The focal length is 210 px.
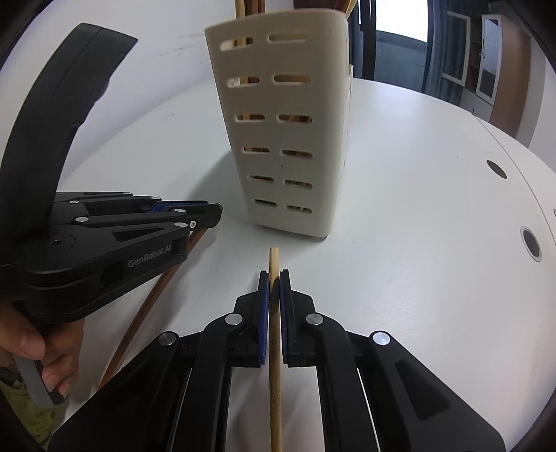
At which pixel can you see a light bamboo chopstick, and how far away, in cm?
[275, 347], 10.3 cm

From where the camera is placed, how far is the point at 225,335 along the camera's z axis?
0.224ft

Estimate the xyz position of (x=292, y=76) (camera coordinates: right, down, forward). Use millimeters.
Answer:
(7, -74, 83)

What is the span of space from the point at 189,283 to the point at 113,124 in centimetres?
70.0

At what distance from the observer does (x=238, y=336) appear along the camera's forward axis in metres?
0.073

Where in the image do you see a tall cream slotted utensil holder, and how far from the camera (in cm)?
(288, 138), 11.7 cm

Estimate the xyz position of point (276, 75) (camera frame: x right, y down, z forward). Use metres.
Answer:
(-0.001, -0.077, 0.086)

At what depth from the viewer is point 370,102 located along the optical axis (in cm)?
40.9

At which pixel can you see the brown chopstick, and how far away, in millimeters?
[146, 313], 152 millimeters

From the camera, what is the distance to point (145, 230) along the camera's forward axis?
8.8 centimetres

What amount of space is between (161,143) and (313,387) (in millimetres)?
463

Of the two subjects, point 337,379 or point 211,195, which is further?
point 211,195

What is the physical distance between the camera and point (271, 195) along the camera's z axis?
0.158 metres

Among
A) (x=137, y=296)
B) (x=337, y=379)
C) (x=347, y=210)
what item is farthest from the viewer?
(x=347, y=210)

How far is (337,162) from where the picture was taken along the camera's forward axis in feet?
0.403

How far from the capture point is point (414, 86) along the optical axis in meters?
1.918

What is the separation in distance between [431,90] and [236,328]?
3.071m

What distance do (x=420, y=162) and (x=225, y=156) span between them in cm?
29.6

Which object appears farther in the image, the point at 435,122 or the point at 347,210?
the point at 435,122

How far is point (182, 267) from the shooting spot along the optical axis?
0.179 metres
